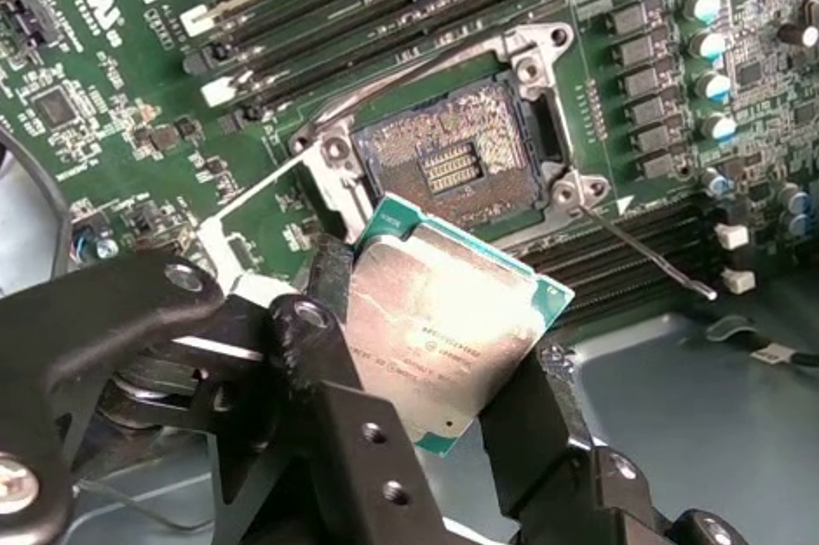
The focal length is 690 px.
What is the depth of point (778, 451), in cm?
21.8
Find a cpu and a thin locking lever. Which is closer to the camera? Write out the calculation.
Cpu: pixel (446, 322), depth ≈ 14.2 cm
Thin locking lever: pixel (666, 265), depth ≈ 27.0 cm
Comparison: 14.2 < 27.0
Closer to the camera: cpu
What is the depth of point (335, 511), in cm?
7.9
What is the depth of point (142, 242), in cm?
26.4
